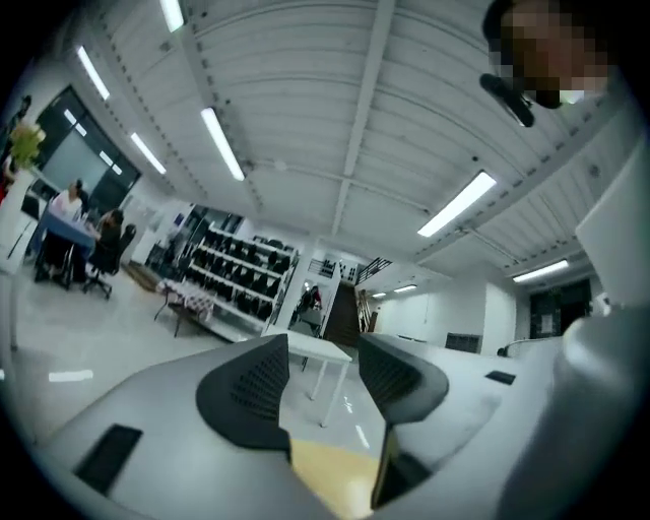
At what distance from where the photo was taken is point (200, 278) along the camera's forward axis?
2.506m

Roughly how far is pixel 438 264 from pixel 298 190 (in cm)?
358.3

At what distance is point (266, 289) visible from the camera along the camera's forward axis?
254.6cm

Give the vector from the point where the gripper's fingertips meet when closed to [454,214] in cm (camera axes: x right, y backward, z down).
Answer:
(151.8, -132.5, -58.9)

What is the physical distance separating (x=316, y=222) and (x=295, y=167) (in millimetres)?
1491

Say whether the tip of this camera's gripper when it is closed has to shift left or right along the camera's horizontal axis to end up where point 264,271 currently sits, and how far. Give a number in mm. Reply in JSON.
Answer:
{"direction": "left", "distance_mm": 1021}

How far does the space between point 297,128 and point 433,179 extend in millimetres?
1805

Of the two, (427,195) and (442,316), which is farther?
(442,316)

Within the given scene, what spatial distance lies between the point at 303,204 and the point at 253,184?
1.118 metres

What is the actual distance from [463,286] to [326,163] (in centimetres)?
391.0

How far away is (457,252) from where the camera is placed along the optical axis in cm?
258.9

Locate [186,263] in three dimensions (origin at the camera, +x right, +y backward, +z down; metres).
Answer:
(-3.820, -3.468, 0.079)

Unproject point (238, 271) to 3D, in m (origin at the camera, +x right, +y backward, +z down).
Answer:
(-1.513, -2.534, 0.195)

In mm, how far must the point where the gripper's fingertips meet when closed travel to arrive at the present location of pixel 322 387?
2529

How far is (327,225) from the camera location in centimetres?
343.1

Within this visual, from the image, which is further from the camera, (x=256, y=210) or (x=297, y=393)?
(x=256, y=210)

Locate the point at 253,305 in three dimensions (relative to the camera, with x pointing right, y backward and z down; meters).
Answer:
(-1.167, -2.393, 0.745)

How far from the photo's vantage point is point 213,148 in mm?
2031

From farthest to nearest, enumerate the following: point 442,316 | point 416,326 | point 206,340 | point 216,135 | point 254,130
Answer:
point 416,326 → point 442,316 → point 206,340 → point 254,130 → point 216,135

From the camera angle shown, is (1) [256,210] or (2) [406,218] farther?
(1) [256,210]

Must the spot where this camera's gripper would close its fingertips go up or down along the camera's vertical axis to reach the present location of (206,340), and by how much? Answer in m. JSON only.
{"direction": "down", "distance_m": 1.207}

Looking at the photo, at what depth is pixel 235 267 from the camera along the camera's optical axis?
2.620 metres

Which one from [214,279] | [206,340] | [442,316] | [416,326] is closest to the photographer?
[206,340]

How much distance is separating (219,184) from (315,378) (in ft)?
14.740

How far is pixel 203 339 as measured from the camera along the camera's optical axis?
1897 mm

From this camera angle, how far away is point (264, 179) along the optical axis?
2.587 metres

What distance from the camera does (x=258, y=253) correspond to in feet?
9.419
